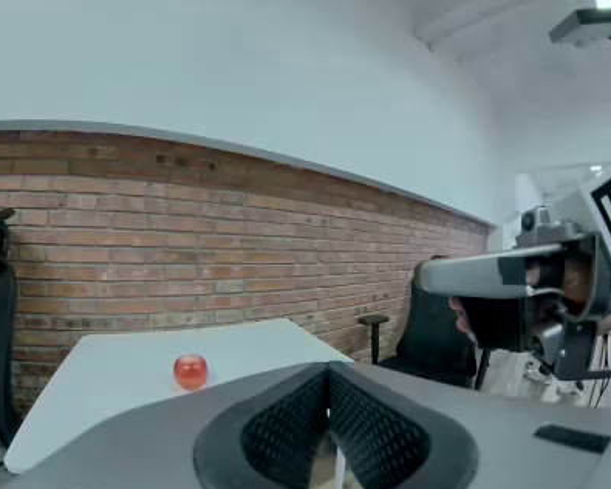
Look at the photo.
Looking through the camera, the apple at [191, 369] is about 0.437 meters away.
Comparing how far the spot at [520, 119] and the spot at [169, 296] are from the camera, the nearer is the spot at [169, 296].
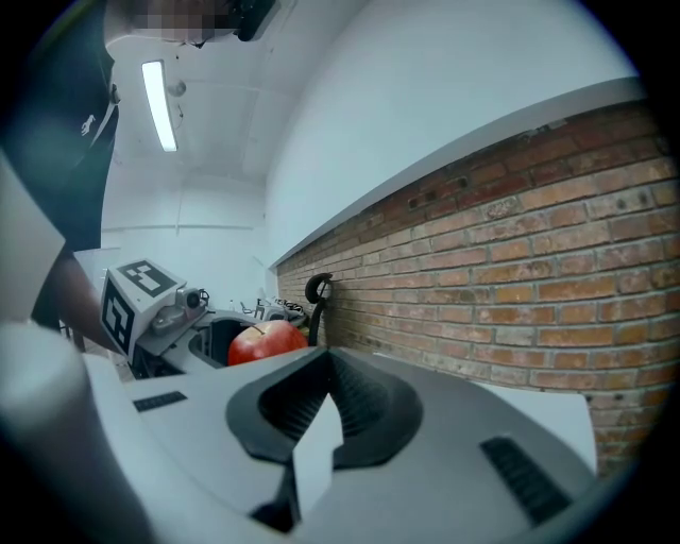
Looking through the camera, the apple at [269, 342] is about 0.127 meters away.
Comparing how far the spot at [219, 194] and the spot at [435, 346] are from the camera, the nearer is the spot at [435, 346].
